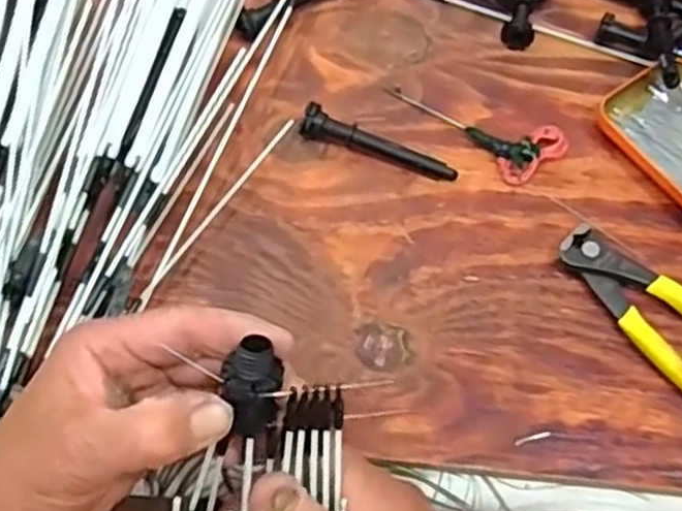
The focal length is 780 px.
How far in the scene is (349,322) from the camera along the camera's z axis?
1.368 ft

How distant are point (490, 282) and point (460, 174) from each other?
0.234 feet

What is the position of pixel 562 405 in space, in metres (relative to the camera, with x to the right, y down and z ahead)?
(0.114, 0.078, 0.397)

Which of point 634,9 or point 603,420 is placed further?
point 634,9

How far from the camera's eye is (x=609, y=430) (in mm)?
389

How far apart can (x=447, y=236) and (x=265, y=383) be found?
17.5cm

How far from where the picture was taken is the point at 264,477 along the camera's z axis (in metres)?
0.32

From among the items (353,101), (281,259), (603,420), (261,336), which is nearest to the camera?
(261,336)

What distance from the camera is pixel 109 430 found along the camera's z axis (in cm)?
29.0

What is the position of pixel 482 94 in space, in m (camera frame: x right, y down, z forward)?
(0.090, -0.103, 0.488)

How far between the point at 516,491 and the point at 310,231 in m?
0.18

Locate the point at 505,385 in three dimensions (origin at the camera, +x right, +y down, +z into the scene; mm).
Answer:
(86, 68, 401)

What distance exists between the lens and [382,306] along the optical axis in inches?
16.59

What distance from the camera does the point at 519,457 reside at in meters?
0.38

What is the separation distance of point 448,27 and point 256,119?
0.15 m

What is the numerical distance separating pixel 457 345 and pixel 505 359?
0.03 meters

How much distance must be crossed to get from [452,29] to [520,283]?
0.19 metres

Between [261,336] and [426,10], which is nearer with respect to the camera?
[261,336]

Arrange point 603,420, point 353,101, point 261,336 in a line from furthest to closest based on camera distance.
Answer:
point 353,101, point 603,420, point 261,336

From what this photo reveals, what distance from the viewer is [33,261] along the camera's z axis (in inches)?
15.89

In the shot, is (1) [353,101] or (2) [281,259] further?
(1) [353,101]

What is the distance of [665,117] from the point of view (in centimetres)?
47.2

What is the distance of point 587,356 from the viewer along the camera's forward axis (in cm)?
40.7
